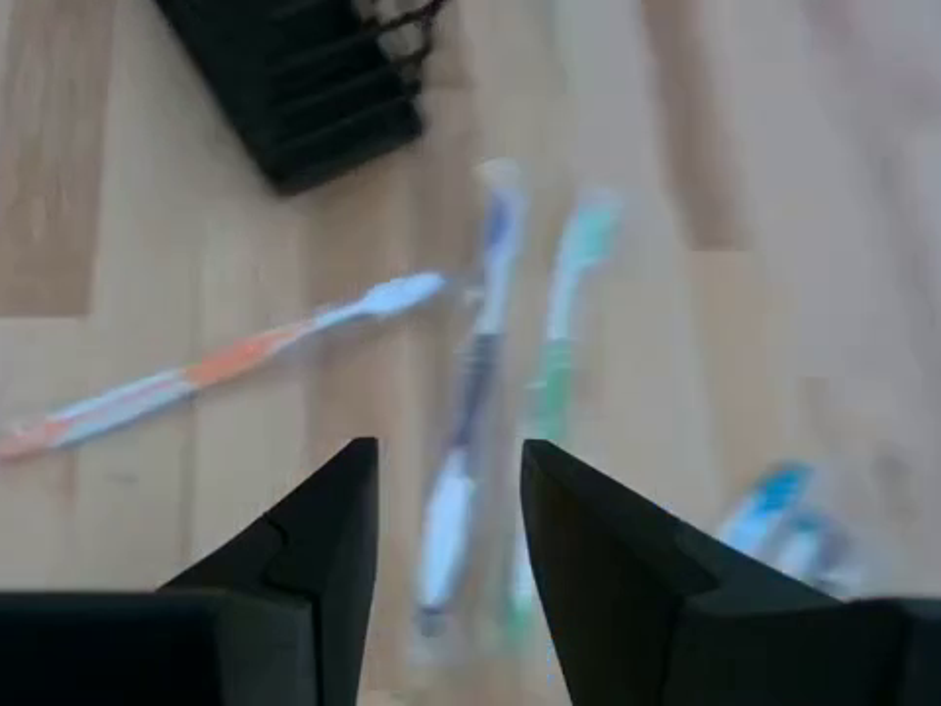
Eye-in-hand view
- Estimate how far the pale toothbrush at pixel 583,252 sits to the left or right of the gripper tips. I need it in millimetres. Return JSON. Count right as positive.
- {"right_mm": 75}
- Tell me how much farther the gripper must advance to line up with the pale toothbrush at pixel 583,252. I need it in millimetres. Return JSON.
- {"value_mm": 185}
